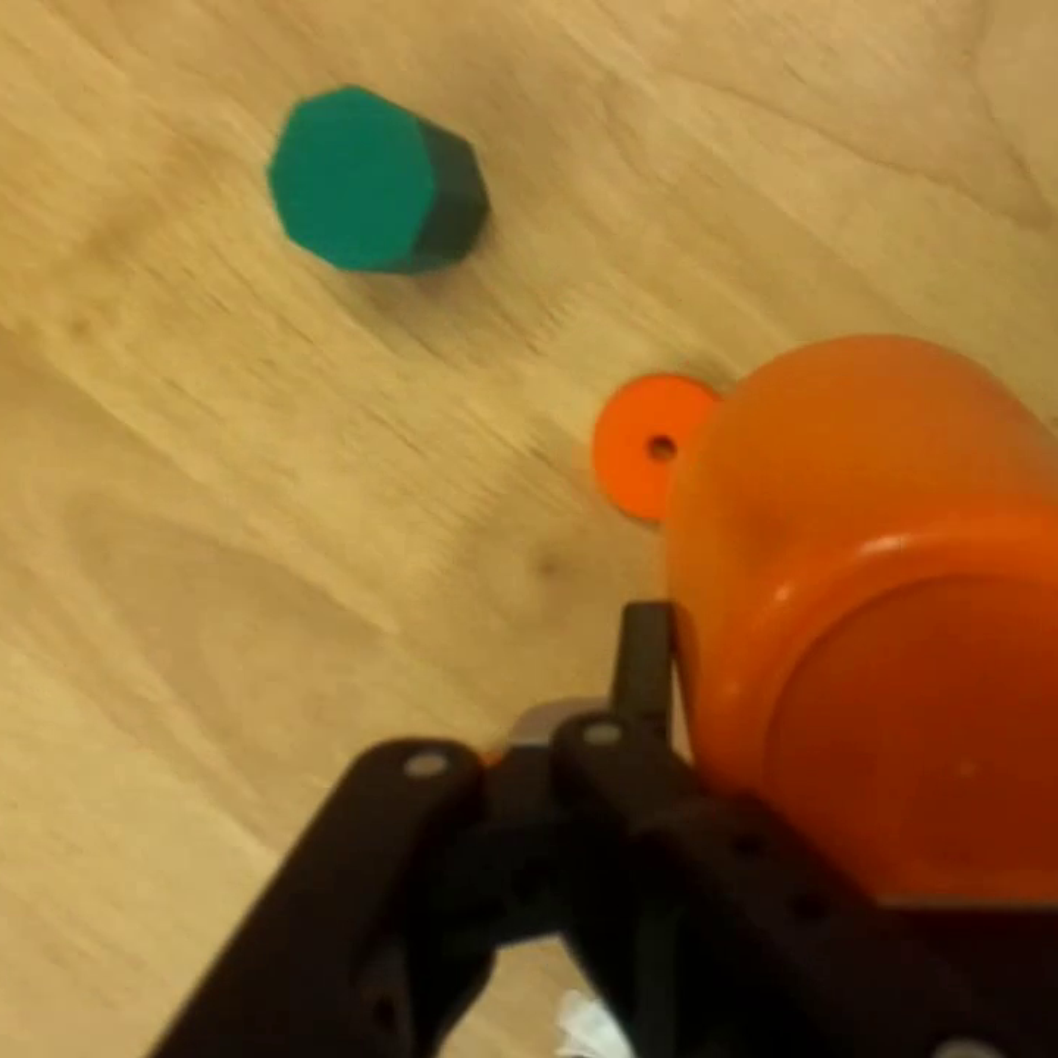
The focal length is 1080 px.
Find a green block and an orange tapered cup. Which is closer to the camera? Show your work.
Green block: pixel (378, 193), depth: about 23.4 cm
Orange tapered cup: pixel (954, 666), depth: about 12.1 cm
Comparison: 12.1 < 23.4
Closer: orange tapered cup
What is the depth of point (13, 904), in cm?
32.8
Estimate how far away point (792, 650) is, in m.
0.120
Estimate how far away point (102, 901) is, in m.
0.324
